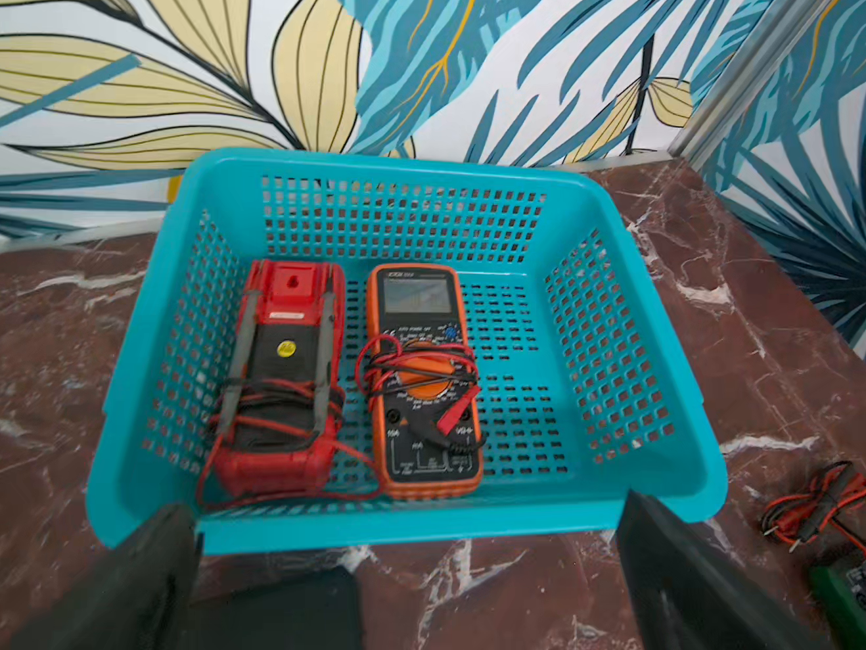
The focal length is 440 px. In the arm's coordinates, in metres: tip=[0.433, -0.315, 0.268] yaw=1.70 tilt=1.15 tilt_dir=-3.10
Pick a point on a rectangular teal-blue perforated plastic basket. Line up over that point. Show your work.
Rectangular teal-blue perforated plastic basket: pixel (397, 532)
Spot straight below the gripper: (341, 596)
Gap right in the image ≈ 0.021 m
Gap up in the image ≈ 0.020 m
Image right, in the arm's axes = (cos(yaw), sin(yaw)) = (cos(1.70), sin(1.70)) = (-0.129, 0.992)
Image up, in the arm's axes = (-sin(yaw), cos(yaw)) = (-0.992, -0.129)
Move = gap right × image right + gap up × image up = 0.021 × (-0.129, 0.992) + 0.020 × (-0.992, -0.129) = (-0.023, 0.018) m
Target = tip + move = (0.433, -0.315) + (-0.023, 0.018) = (0.410, -0.297) m
Length of the move = √((-0.023)² + 0.018²) = 0.029 m
Lined up before moving (within 0.02 m)? 0.029 ≥ 0.02, so no
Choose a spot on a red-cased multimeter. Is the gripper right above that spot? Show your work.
Red-cased multimeter: pixel (284, 378)
Spot straight below the gripper: (341, 596)
Gap right in the image ≈ -0.051 m
Gap up in the image ≈ 0.114 m
Image right, in the arm's axes = (cos(yaw), sin(yaw)) = (cos(1.70), sin(1.70)) = (-0.129, 0.992)
Image up, in the arm's axes = (-sin(yaw), cos(yaw)) = (-0.992, -0.129)
Move = gap right × image right + gap up × image up = -0.051 × (-0.129, 0.992) + 0.114 × (-0.992, -0.129) = (-0.107, -0.065) m
Target = tip + move = (0.433, -0.315) + (-0.107, -0.065) = (0.326, -0.380) m
Length of the move = √((-0.107)² + (-0.065)²) = 0.125 m
Lined up (within 0.02 m)? 0.125 ≥ 0.02, so no
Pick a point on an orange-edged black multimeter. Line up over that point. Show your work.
Orange-edged black multimeter: pixel (424, 378)
Spot straight below the gripper: (341, 596)
Gap right in the image ≈ 0.048 m
Gap up in the image ≈ 0.124 m
Image right, in the arm's axes = (cos(yaw), sin(yaw)) = (cos(1.70), sin(1.70)) = (-0.129, 0.992)
Image up, in the arm's axes = (-sin(yaw), cos(yaw)) = (-0.992, -0.129)
Move = gap right × image right + gap up × image up = 0.048 × (-0.129, 0.992) + 0.124 × (-0.992, -0.129) = (-0.129, 0.032) m
Target = tip + move = (0.433, -0.315) + (-0.129, 0.032) = (0.304, -0.283) m
Length of the move = √((-0.129)² + 0.032²) = 0.133 m
Lined up before moving (within 0.02 m)? 0.133 ≥ 0.02, so no
